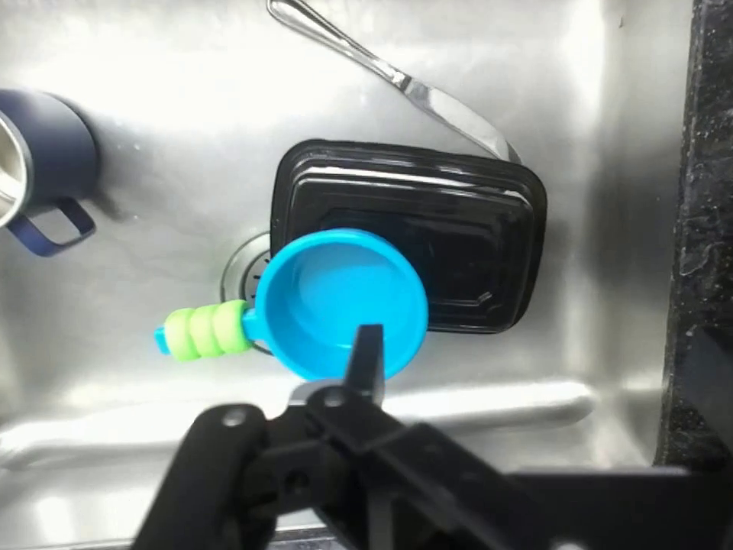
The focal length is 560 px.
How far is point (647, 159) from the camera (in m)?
0.380
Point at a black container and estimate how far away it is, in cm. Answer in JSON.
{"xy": [473, 237], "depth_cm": 42.8}
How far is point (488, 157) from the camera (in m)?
0.449
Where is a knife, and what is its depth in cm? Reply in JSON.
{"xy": [443, 108], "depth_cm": 43.6}
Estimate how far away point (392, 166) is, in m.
0.413
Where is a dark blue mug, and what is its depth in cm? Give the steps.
Pixel: (62, 153)
Edges: (18, 238), (25, 91)
Apparent span = sqrt((25 - 18)^2 + (238 - 91)^2) = 147 px
Actual span: about 9.8 cm
Depth = focal length * actual span / apparent span = 560 * 9.8 / 147 = 37.3 cm
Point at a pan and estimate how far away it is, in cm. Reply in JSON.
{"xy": [328, 283], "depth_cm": 40.9}
